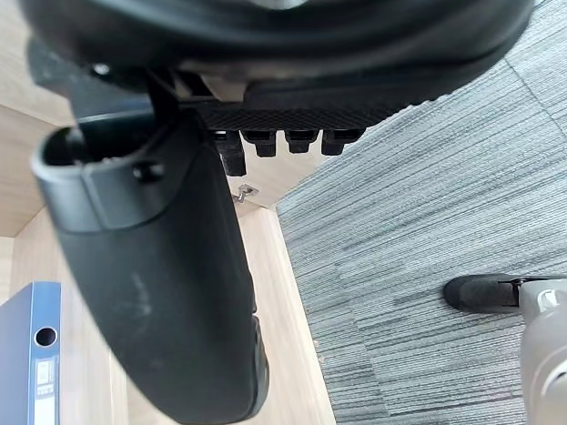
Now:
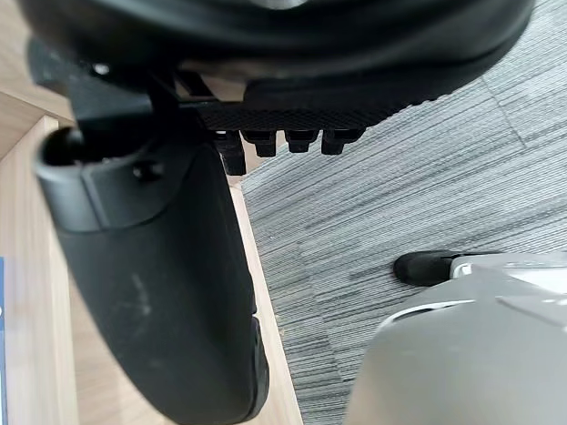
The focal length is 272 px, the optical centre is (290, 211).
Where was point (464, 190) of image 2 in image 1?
[519, 209]
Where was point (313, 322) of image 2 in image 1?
[355, 350]
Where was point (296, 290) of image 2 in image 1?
[335, 315]
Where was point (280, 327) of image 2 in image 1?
[319, 353]
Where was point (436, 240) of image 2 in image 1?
[490, 263]
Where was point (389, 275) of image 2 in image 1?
[438, 300]
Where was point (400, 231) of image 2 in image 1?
[449, 253]
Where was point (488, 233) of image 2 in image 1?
[549, 255]
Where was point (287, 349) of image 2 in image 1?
[327, 378]
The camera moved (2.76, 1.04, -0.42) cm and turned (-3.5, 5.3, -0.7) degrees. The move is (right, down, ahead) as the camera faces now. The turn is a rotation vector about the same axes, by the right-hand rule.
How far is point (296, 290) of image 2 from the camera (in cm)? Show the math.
Same point in image 1: (335, 315)
Lens distortion: small
Without the rotation = (335, 315) rotated by (3.5, -5.3, 0.7) degrees = (308, 296)
Shift in x = 308 - 296 = 12 px
Pixels from centre = 308 - 290 = 18 px
Depth = (focal length * move right - pixels from centre * move ahead) / shift = (272 * 2.76 - 18 * (-0.42)) / 12 = (750.72 - (-7.56)) / 12 = 758.28 / 12 = 63.2 cm
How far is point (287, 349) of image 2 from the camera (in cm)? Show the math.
Same point in image 1: (327, 378)
Lens distortion: small
Without the rotation = (327, 378) rotated by (3.5, -5.3, 0.7) degrees = (299, 355)
Shift in x = 299 - 287 = 12 px
Pixels from centre = 299 - 290 = 9 px
Depth = (focal length * move right - pixels from centre * move ahead) / shift = (272 * 2.76 - 9 * (-0.42)) / 12 = (750.72 - (-3.78)) / 12 = 754.5 / 12 = 62.9 cm
